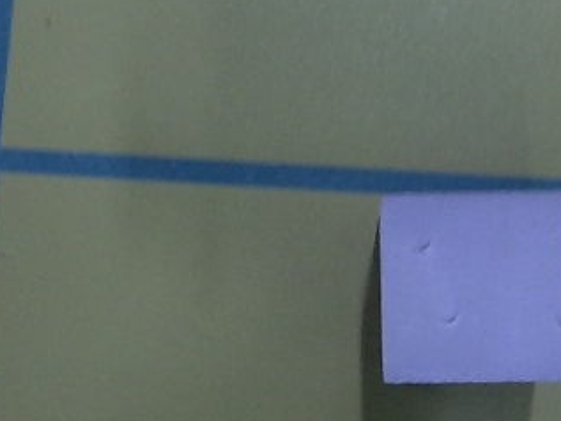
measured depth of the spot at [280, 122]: 0.392 m
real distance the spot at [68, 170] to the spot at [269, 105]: 0.103 m
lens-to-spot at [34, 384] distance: 0.397 m
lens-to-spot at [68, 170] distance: 0.401 m
